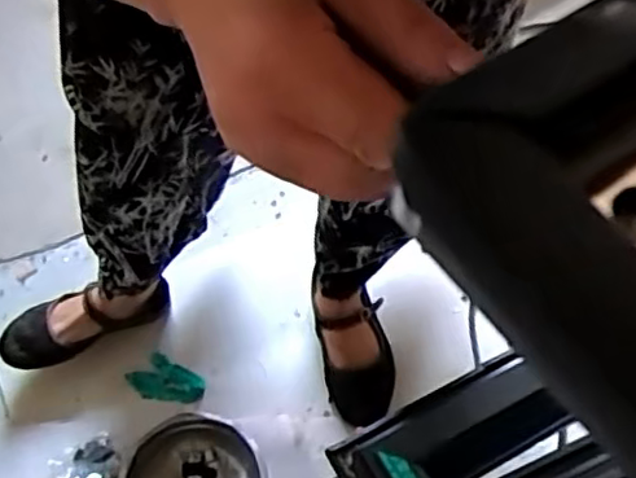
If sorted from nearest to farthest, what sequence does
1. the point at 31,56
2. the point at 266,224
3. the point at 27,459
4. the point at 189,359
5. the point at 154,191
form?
the point at 154,191 < the point at 27,459 < the point at 189,359 < the point at 266,224 < the point at 31,56

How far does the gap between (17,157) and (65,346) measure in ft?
1.42

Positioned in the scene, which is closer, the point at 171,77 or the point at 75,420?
the point at 171,77

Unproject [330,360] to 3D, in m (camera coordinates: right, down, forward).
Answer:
(0.016, 0.168, 1.099)

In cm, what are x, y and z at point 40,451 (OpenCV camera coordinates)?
(-37.6, 28.8, 104.5)

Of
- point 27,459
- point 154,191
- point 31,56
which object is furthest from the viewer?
point 31,56

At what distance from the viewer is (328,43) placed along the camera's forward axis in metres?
0.23

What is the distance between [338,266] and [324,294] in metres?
0.09

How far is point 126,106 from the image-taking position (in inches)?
27.37

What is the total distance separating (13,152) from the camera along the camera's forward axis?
51.99 inches

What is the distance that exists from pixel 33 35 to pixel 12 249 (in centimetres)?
44.1

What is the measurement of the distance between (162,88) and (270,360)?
0.59 m

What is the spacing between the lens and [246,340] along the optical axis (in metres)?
1.18

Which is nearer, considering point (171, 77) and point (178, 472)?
point (171, 77)

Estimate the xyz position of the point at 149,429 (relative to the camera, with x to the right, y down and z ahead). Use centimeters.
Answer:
(-23.4, 26.4, 108.0)

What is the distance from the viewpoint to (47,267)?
47.87 inches

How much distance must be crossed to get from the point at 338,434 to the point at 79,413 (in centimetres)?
36.5

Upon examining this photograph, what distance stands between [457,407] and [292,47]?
2.132ft

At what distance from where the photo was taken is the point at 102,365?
114.3 centimetres

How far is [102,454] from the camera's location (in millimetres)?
1032

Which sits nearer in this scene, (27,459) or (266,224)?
(27,459)

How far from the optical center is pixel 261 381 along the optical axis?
1153 mm

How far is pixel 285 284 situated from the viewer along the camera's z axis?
1237mm
